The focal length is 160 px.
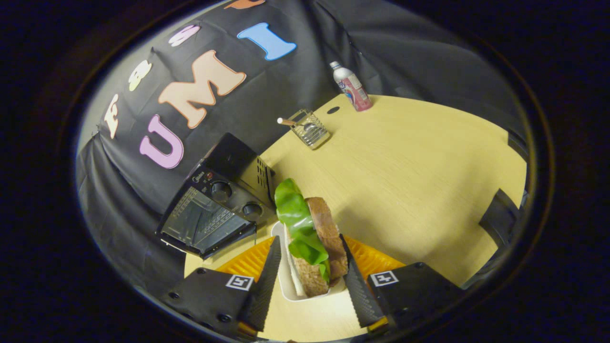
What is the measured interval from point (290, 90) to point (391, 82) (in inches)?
20.98

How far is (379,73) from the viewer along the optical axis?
0.573 meters

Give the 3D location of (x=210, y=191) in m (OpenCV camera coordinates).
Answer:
(-0.164, 0.026, 0.224)

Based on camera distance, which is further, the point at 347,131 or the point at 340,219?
the point at 347,131

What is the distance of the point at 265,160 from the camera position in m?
0.610

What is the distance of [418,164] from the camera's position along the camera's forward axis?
210mm

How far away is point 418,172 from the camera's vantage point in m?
0.202

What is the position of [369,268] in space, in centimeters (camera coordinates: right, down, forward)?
(3.8, 6.6, 7.8)

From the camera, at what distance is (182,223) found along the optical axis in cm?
33.7

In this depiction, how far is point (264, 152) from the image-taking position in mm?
714

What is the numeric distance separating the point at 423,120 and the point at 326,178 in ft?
0.912

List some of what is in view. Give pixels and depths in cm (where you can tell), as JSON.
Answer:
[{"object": "bottle", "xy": [351, 86], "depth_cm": 34.4}, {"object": "white tray", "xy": [286, 281], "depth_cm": 16.2}, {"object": "wooden table", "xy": [405, 181], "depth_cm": 20.8}, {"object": "wire basket", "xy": [310, 128]}, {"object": "sandwich", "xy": [314, 238]}, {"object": "toaster oven", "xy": [214, 209]}]

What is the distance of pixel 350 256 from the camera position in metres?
0.097

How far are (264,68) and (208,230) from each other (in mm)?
730

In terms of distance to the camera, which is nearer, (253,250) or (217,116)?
(253,250)

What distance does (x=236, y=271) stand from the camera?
73 mm

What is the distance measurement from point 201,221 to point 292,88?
0.700 meters

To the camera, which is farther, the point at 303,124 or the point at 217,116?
the point at 217,116
